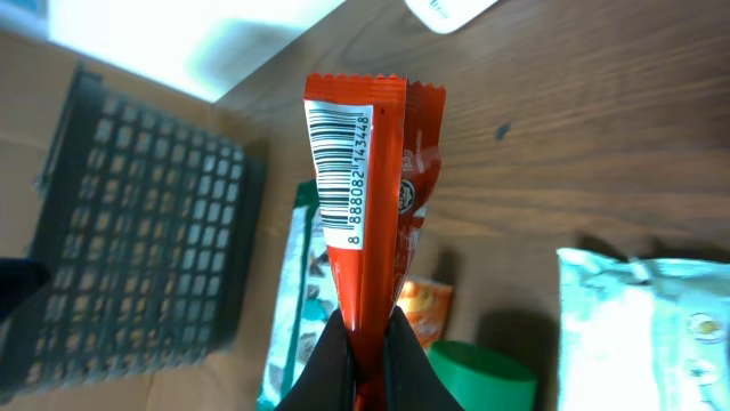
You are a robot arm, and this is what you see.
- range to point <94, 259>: 448 mm
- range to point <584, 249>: 232 mm
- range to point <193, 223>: 532 mm
